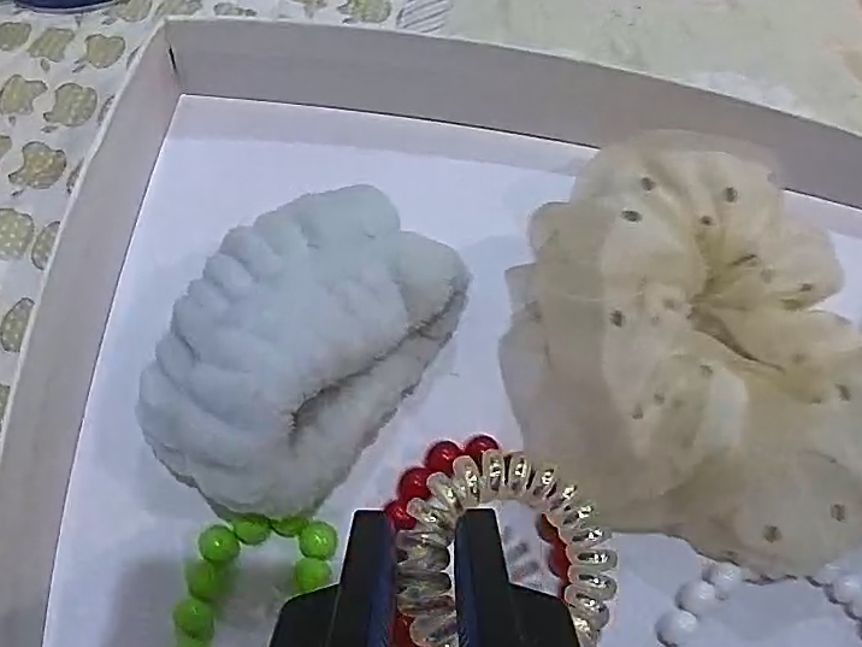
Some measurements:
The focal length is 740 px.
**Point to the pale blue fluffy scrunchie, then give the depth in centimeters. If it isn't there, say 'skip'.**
x=295, y=354, 15 centimetres

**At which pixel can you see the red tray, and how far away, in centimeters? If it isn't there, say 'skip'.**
skip

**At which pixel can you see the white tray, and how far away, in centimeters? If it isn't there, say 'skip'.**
x=90, y=306, 18 centimetres

